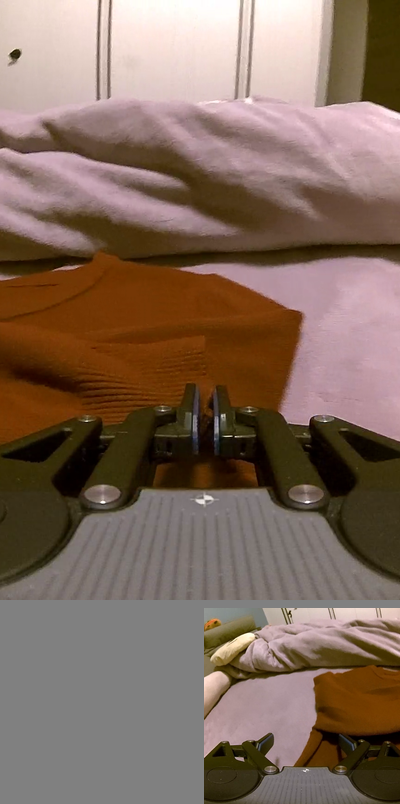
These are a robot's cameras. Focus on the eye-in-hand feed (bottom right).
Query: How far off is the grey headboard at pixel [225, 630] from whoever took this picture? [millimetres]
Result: around 913 millimetres
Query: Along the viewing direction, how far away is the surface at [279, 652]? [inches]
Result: around 16.4 inches
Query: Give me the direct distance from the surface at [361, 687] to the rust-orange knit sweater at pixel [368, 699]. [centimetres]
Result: around 4.6 centimetres
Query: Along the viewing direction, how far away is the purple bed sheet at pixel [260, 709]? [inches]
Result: around 12.1 inches
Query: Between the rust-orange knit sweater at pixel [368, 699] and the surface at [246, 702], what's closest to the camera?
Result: the rust-orange knit sweater at pixel [368, 699]
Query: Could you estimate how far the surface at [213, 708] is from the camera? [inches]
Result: around 16.6 inches
